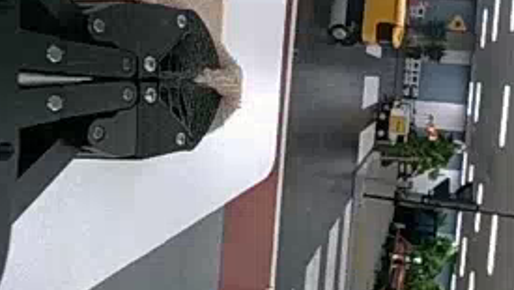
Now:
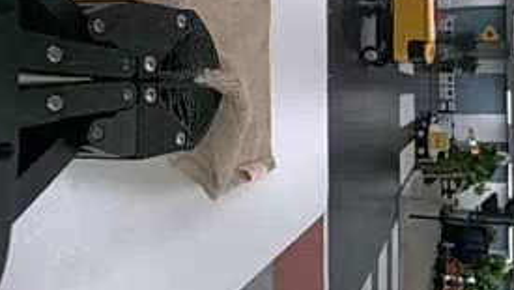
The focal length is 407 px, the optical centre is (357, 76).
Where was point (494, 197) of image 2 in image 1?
[446, 182]
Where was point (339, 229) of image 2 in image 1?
[292, 203]
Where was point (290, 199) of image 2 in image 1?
[234, 161]
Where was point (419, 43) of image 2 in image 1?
[388, 26]
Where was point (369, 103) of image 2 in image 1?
[333, 82]
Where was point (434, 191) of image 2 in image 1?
[390, 174]
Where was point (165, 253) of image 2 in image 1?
[93, 199]
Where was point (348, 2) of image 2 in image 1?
out of view
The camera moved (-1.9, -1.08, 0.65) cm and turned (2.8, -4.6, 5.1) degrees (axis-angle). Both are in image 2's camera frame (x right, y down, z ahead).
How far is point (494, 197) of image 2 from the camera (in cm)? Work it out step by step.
In image 1: (446, 182)
Lens distortion: small
Corrected for the turn = (446, 182) rotated by (-2.8, 4.6, -5.1) degrees = (493, 196)
Disparity in x = 493 - 494 = -1 px, too small to triangulate
Estimated depth: about 627.4 cm
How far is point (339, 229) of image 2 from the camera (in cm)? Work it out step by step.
In image 1: (292, 203)
Lens distortion: small
Corrected for the turn = (292, 203) rotated by (-2.8, 4.6, -5.1) degrees = (337, 228)
Disparity in x = 337 - 339 = -2 px, too small to triangulate
Estimated depth: about 348.5 cm
